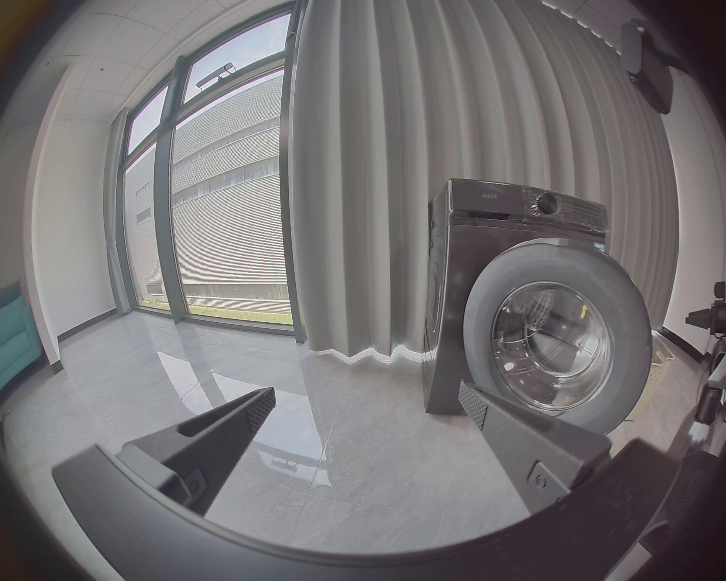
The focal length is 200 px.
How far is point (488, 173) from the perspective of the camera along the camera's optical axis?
77.9cm

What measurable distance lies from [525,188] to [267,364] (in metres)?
1.373

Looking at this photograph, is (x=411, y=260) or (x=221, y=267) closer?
(x=411, y=260)

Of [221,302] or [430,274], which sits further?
[221,302]

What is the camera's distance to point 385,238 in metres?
0.886

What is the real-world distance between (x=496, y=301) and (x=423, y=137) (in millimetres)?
766

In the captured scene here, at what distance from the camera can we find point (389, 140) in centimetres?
74.7

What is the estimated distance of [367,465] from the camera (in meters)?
0.506

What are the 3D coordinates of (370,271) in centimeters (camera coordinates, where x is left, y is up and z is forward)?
(-4.6, 9.8, 98.9)

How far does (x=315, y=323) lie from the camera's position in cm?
109.0

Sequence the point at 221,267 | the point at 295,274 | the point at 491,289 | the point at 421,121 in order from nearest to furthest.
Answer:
the point at 491,289 < the point at 421,121 < the point at 295,274 < the point at 221,267

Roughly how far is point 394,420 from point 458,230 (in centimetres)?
71.4

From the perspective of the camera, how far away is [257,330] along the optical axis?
139.5 cm

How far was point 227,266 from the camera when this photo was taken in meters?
1.375

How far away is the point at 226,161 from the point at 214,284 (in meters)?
1.003

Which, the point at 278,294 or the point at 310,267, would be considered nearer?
the point at 310,267

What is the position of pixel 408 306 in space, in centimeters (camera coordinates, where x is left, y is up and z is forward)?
(-25.0, -8.1, 101.6)

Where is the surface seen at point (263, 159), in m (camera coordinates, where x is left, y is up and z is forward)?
(0.649, 0.874, 1.074)

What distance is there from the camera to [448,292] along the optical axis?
537mm

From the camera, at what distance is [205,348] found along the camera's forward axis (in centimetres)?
114.0

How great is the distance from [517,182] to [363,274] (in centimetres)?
92.6

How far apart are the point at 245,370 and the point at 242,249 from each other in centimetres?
85.9

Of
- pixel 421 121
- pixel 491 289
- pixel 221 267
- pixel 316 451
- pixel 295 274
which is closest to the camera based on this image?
pixel 491 289
